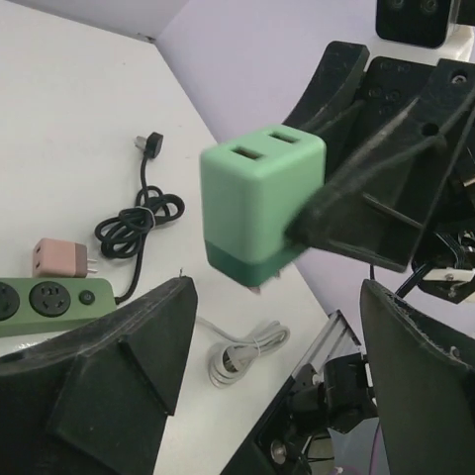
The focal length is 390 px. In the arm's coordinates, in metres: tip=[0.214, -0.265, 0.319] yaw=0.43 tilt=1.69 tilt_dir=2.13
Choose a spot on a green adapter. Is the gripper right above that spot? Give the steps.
Green adapter: pixel (258, 177)
Where the gripper would land: (276, 283)
Error right in the picture ≈ -0.040 m
Error up in the picture ≈ -0.005 m (measured parallel to the ground, though from here the point appears above the landing spot)
Picture right, in the arm's axes = (cos(yaw), sin(yaw)) = (cos(0.43), sin(0.43)) = (0.909, 0.417)
Picture up, in the arm's axes = (-sin(yaw), cos(yaw)) = (-0.417, 0.909)
Move = error right × picture right + error up × picture up = -0.040 × (0.909, 0.417) + (-0.005) × (-0.417, 0.909) = (-0.034, -0.021) m
Goal = tip + move = (0.214, -0.265) + (-0.034, -0.021) = (0.180, -0.286) m
Distance to move = √((-0.034)² + (-0.021)²) = 0.040 m
Lined up (within 0.02 m)? 0.040 ≥ 0.02, so no
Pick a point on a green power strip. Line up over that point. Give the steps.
Green power strip: pixel (5, 307)
Where the gripper would land: (276, 283)
Error right in the picture ≈ -0.047 m
Error up in the picture ≈ 0.106 m (measured parallel to the ground, though from here the point appears below the landing spot)
Picture right, in the arm's axes = (cos(yaw), sin(yaw)) = (cos(0.43), sin(0.43)) = (0.909, 0.417)
Picture up, in the arm's axes = (-sin(yaw), cos(yaw)) = (-0.417, 0.909)
Move = error right × picture right + error up × picture up = -0.047 × (0.909, 0.417) + 0.106 × (-0.417, 0.909) = (-0.087, 0.077) m
Goal = tip + move = (0.214, -0.265) + (-0.087, 0.077) = (0.127, -0.188) m
Distance to move = √((-0.087)² + 0.077²) = 0.116 m
Lined up before the move (within 0.02 m)? 0.116 ≥ 0.02, so no
